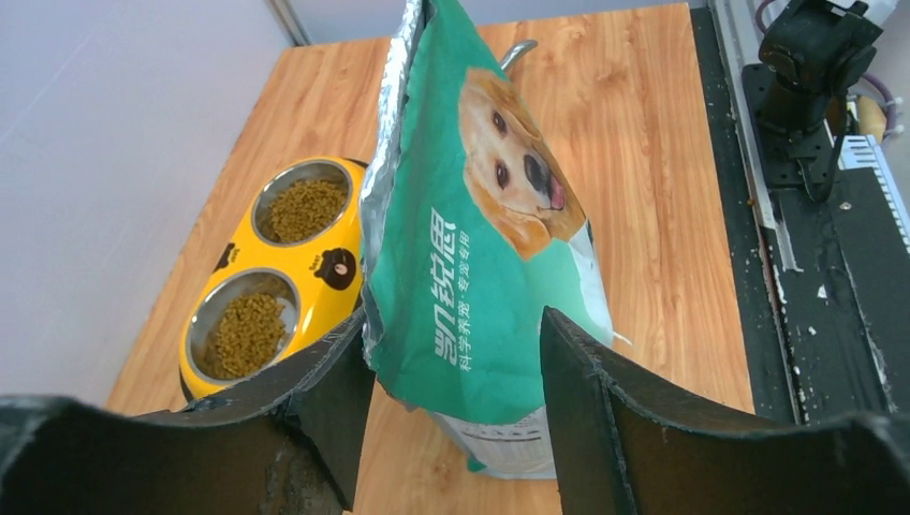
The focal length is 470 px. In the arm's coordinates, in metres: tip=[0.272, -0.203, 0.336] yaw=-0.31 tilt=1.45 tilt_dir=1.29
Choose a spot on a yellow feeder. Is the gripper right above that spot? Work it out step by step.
Yellow feeder: at (305, 270)
Spot straight below the gripper: (485, 359)
Gap right in the image ≈ -0.254 m
Gap up in the image ≈ 0.206 m
Image right, in the arm's axes = (cos(yaw), sin(yaw)) = (cos(-0.31), sin(-0.31)) = (0.952, -0.305)
Image up, in the arm's axes = (-sin(yaw), cos(yaw)) = (0.305, 0.952)
Move = gap right · image right + gap up · image up = -0.254 · (0.952, -0.305) + 0.206 · (0.305, 0.952) = (-0.179, 0.274) m
Target = tip + move = (0.272, -0.203) + (-0.179, 0.274) = (0.093, 0.071) m
Length of the move = √((-0.179)² + 0.274²) = 0.327 m
Lined up (within 0.02 m)? 0.327 ≥ 0.02, so no
